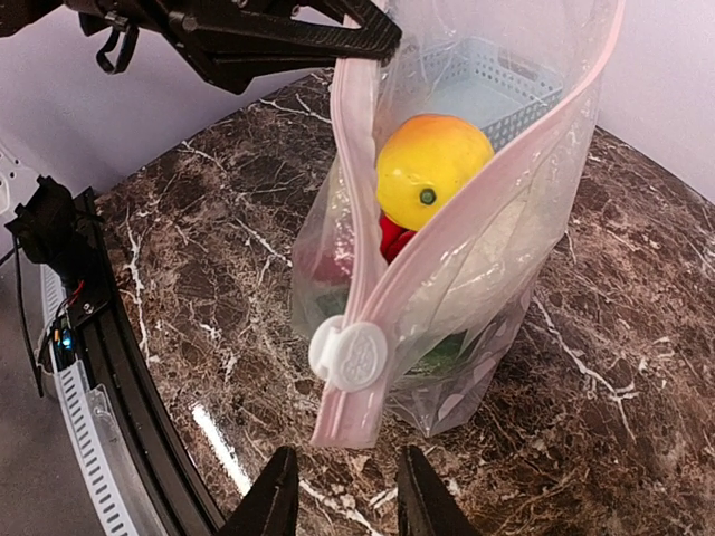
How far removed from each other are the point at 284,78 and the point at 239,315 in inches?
19.94

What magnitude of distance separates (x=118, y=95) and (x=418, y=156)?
1.976 ft

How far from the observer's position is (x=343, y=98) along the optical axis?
13.0cm

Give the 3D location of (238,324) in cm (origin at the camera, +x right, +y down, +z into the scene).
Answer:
(-11.1, 5.7, 37.8)

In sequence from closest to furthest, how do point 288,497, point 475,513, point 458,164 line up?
1. point 288,497
2. point 458,164
3. point 475,513

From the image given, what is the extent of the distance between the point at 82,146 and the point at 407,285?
678 millimetres

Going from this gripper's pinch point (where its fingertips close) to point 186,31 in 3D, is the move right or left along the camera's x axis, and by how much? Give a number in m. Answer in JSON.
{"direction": "left", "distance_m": 0.063}

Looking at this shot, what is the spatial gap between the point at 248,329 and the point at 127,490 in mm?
208

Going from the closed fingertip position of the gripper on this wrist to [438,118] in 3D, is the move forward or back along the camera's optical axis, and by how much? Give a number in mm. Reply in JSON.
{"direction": "forward", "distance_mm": 74}

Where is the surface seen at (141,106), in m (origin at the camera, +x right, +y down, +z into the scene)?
(-0.358, -0.282, 0.559)

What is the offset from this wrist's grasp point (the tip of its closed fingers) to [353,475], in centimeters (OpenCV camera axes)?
(0.5, 11.5, 18.6)

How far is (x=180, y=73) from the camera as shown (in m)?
0.57

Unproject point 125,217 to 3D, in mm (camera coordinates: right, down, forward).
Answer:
(-337, -79, 513)

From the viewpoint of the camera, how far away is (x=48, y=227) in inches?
13.72

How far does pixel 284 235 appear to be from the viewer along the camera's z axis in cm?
44.0

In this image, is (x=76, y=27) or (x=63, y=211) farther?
(x=76, y=27)

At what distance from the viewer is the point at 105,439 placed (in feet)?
1.03

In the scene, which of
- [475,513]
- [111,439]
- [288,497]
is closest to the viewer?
[288,497]

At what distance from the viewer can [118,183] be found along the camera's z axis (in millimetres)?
571

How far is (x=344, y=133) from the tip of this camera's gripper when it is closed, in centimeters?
10.0

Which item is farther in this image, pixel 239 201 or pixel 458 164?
pixel 239 201

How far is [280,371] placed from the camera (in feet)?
1.12

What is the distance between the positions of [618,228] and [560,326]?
16.9 centimetres

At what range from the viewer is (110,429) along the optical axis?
12.58 inches

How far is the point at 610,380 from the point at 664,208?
0.28 m

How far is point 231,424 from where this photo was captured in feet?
1.04
